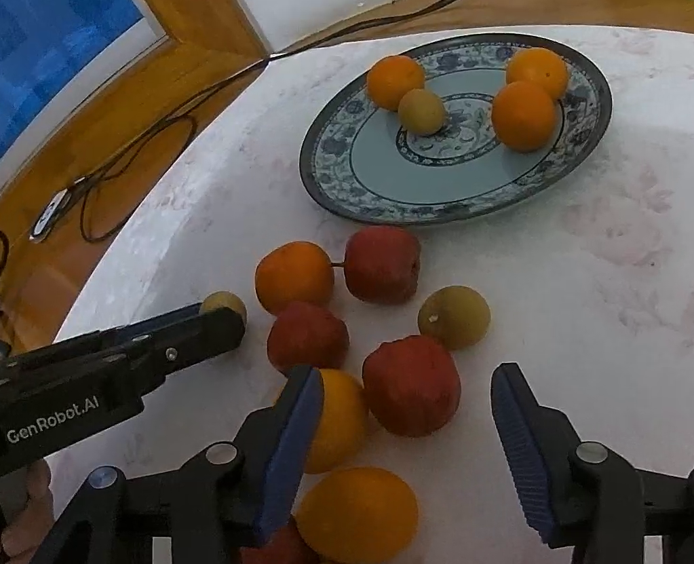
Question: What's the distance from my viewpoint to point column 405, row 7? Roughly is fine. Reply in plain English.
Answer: Point column 405, row 7 lies at roughly 40 cm from the camera.

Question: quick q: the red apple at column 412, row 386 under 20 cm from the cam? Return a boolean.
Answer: True

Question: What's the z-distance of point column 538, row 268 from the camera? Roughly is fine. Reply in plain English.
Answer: Point column 538, row 268 appears at a camera distance of 15 cm.

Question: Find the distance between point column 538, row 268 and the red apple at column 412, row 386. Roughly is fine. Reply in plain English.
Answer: The distance from point column 538, row 268 to the red apple at column 412, row 386 is 7 cm.

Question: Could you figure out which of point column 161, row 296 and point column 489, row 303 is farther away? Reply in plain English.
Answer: Out of point column 161, row 296 and point column 489, row 303, the one further from the camera is point column 161, row 296.

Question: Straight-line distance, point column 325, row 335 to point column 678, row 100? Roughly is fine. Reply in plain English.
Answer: The distance from point column 325, row 335 to point column 678, row 100 is 22 cm.

